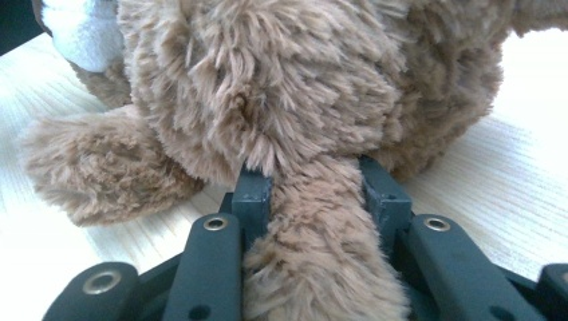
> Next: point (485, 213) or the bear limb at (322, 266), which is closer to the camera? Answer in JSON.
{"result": "bear limb at (322, 266)"}
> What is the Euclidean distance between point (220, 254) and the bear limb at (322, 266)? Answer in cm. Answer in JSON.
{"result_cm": 2.2}
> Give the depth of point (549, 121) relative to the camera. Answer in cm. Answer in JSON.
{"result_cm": 13.1}
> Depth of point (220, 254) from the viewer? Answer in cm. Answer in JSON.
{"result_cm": 6.0}
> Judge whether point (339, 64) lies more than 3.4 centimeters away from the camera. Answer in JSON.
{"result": true}
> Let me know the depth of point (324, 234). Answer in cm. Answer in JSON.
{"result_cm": 7.0}
